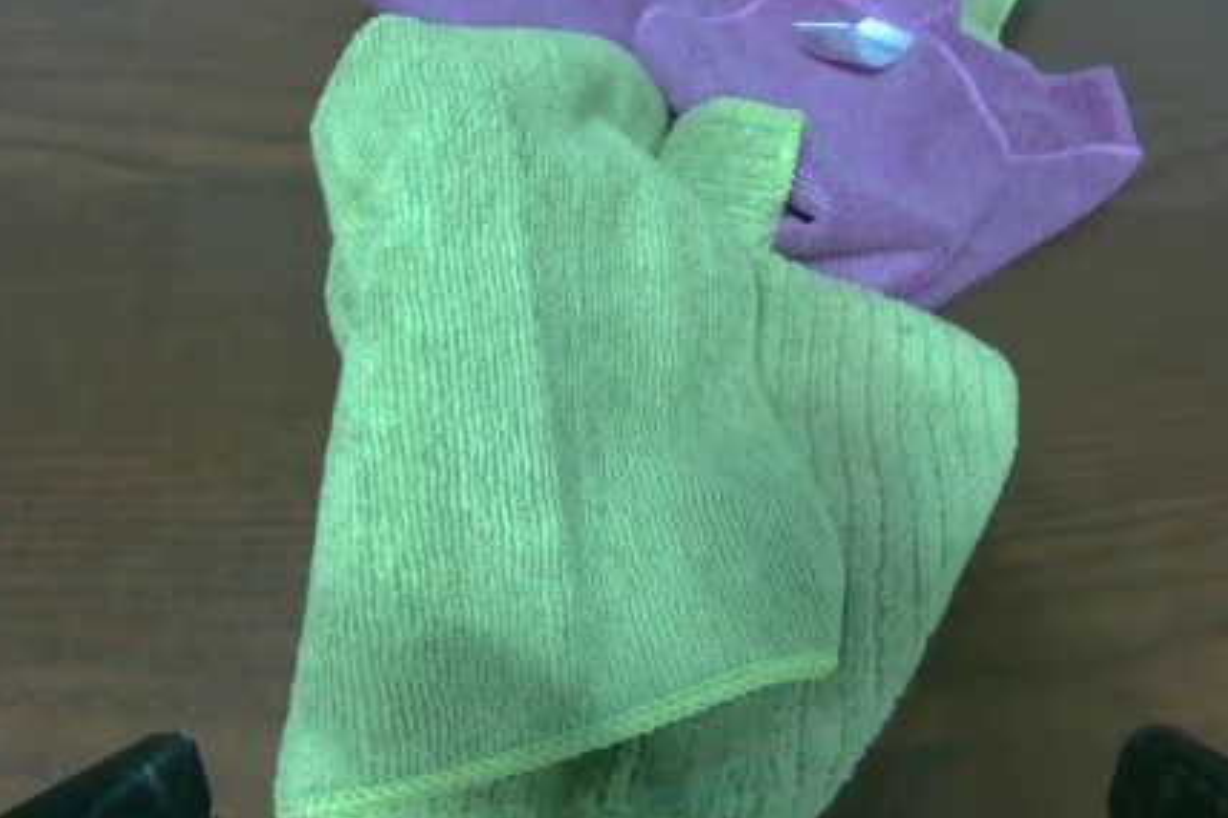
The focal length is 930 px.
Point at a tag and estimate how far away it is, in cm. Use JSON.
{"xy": [867, 44], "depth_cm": 29.2}
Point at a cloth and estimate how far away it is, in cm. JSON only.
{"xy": [962, 150], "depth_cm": 28.9}
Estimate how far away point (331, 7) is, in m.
0.338
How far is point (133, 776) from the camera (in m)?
0.083
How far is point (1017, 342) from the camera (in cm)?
27.8
